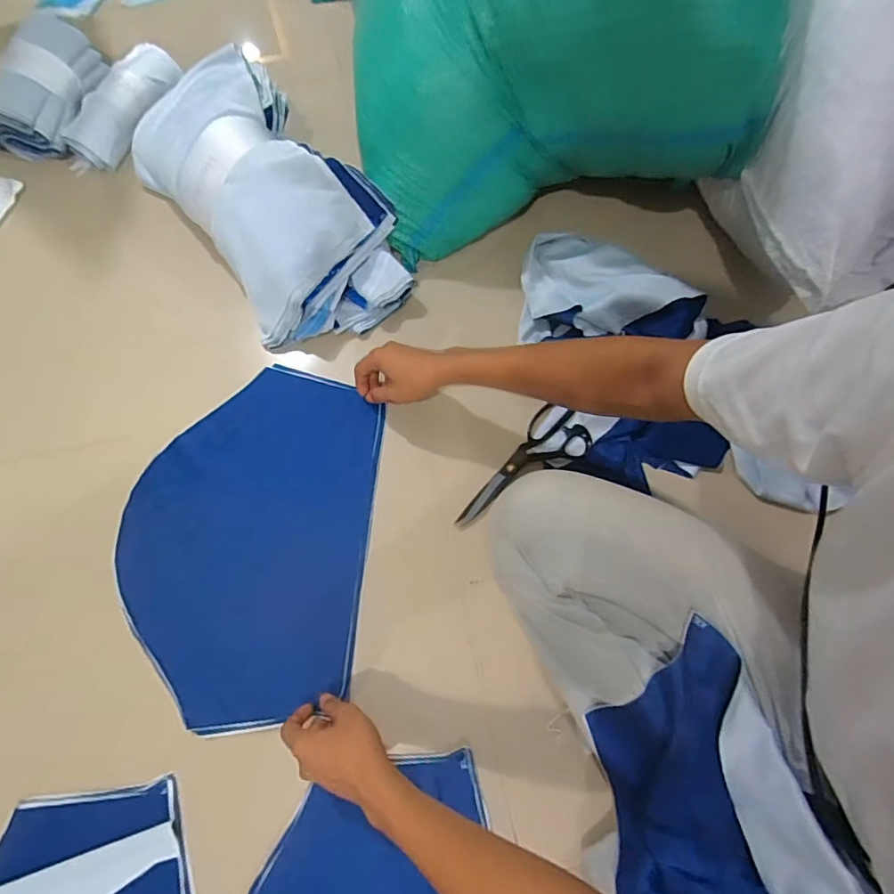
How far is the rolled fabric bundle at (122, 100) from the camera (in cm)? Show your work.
Edges: (160, 47), (74, 171)
Real size ≈ 25.0 cm
Size in the image = √((160 − 74)² + (171 − 47)²) = 151 px
Focal length ≈ 510 px
Distance from the camera = focal length × real size / size in the image = 510 × 25.0 / 151 = 84.4 cm
